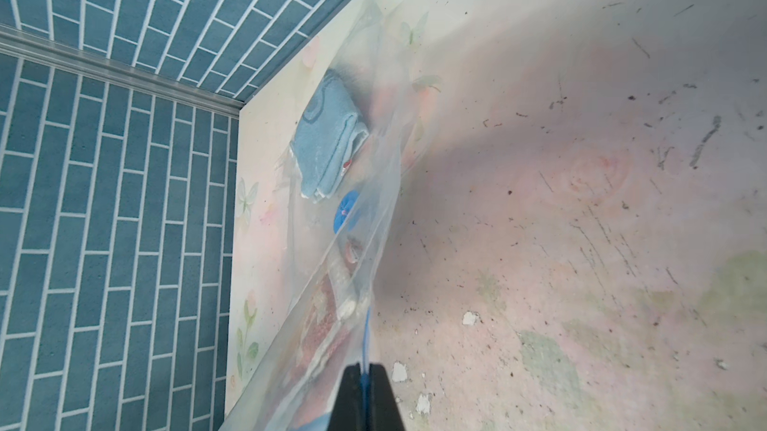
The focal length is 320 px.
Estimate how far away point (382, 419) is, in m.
0.071
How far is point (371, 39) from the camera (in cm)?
42.0
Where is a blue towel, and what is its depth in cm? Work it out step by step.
Location: (332, 132)
Edges: (300, 186), (350, 97)
Size in pixels = sqrt((350 - 300)^2 + (186 - 97)^2) = 102 px
True size ≈ 12.9 cm
Depth = focal length * true size / size in pixels = 320 * 12.9 / 102 = 40.5 cm
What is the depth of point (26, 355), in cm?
51.0
